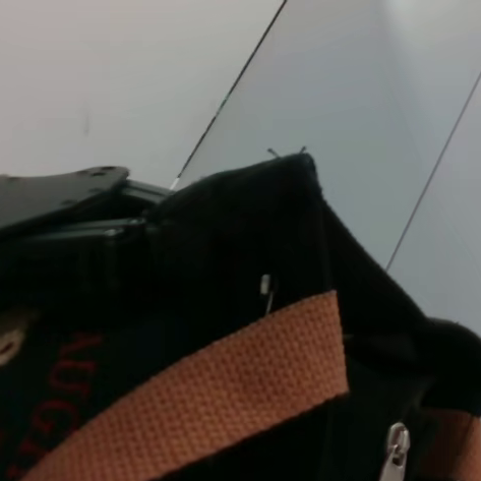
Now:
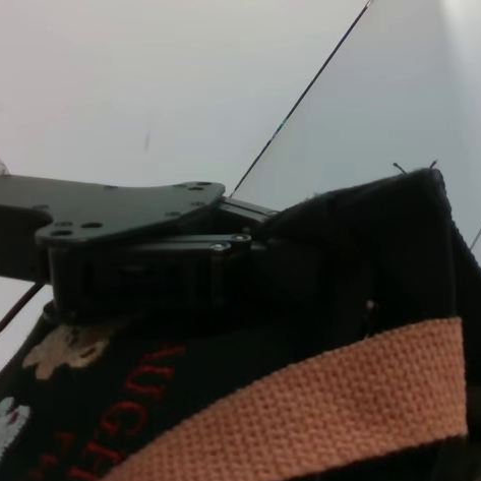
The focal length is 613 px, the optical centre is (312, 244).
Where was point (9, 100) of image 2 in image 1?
out of view
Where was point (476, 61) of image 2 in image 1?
[407, 31]
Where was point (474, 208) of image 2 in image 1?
[413, 178]
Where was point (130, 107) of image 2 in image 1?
[61, 102]
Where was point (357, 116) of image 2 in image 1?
[295, 94]
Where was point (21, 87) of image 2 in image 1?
out of view
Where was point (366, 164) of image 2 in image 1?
[307, 141]
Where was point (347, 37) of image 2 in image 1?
[279, 14]
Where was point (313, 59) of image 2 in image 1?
[247, 39]
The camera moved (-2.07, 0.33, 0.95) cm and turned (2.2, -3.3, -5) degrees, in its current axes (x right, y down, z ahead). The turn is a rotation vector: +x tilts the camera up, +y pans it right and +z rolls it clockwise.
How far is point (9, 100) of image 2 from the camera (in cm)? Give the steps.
In image 1: out of view, so can't triangulate
Depth ≈ 68.6 cm
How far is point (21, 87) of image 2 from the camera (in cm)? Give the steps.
In image 1: out of view, so can't triangulate
Depth ≈ 69.1 cm
